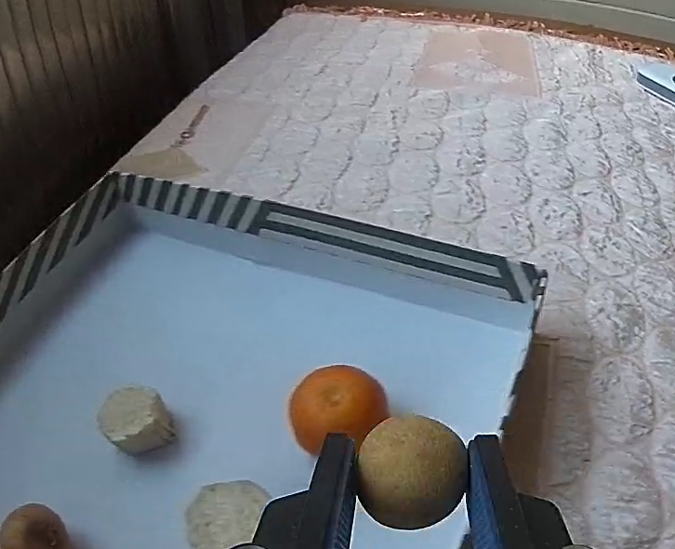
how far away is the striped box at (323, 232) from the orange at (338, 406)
~9.1 cm
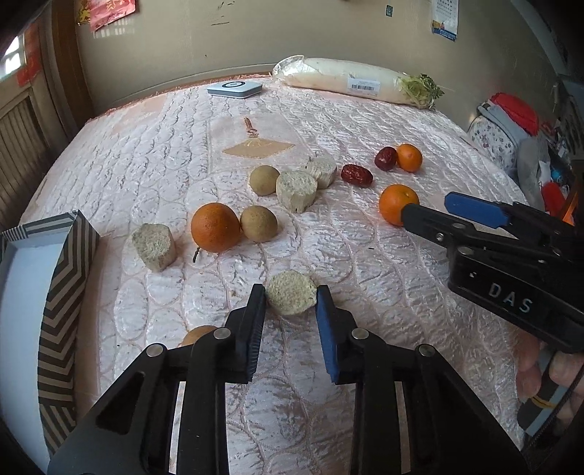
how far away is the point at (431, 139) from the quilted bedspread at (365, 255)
~26.4 cm
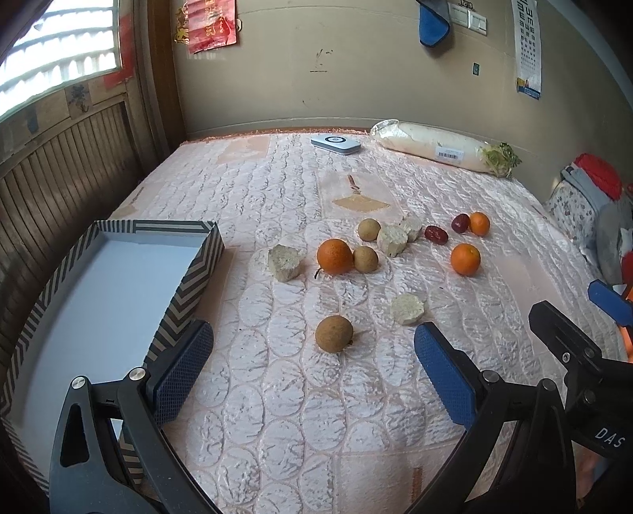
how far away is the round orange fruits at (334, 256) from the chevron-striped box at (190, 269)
~12.2 cm
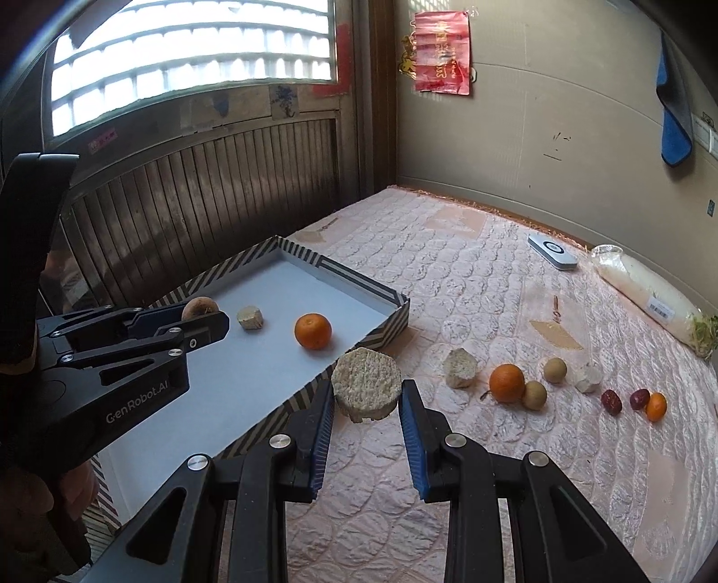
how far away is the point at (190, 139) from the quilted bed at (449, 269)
~44.8 cm
